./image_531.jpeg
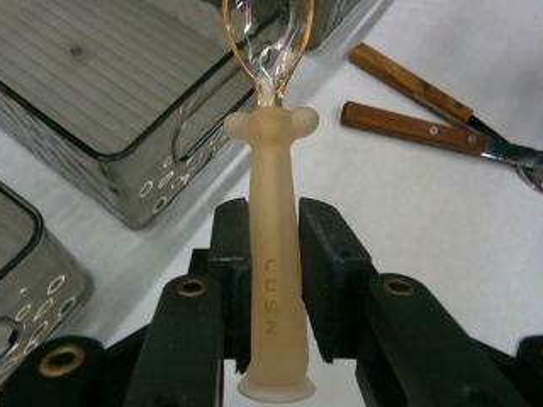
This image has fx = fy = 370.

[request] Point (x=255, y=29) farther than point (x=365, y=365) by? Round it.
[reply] 1 inch
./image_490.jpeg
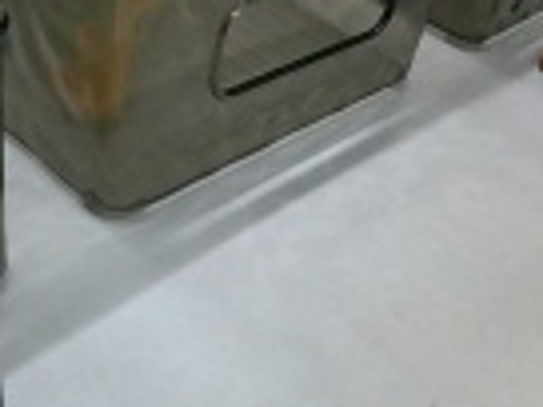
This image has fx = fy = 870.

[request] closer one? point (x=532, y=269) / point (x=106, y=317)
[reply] point (x=106, y=317)
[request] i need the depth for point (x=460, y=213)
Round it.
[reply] 11 inches
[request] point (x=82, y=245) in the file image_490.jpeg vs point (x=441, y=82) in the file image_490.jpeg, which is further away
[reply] point (x=441, y=82) in the file image_490.jpeg
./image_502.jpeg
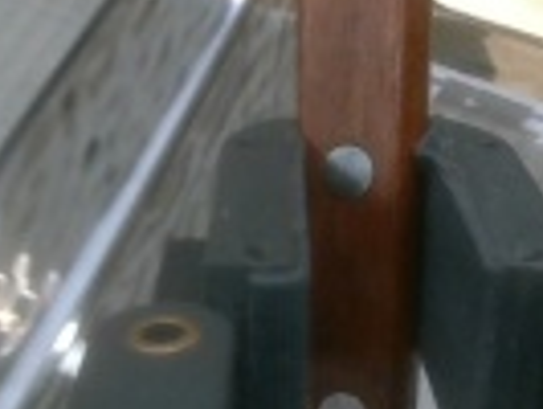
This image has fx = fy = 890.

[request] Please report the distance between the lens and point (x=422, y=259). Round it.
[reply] 3 inches
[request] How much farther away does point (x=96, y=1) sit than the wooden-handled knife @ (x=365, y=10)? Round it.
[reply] 9 inches
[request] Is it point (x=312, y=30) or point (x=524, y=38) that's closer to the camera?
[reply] point (x=312, y=30)
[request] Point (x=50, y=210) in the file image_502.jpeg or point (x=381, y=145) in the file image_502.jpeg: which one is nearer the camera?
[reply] point (x=381, y=145) in the file image_502.jpeg
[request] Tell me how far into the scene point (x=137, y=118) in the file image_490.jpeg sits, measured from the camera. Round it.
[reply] 9 inches
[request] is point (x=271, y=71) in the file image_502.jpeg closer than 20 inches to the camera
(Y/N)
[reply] Y
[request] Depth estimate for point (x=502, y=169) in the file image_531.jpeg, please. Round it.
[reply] 11 inches
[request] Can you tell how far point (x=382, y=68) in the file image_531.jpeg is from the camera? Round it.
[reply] 11 inches
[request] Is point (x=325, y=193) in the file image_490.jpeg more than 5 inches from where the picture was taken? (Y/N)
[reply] Y
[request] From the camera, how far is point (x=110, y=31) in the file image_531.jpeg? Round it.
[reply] 10 inches
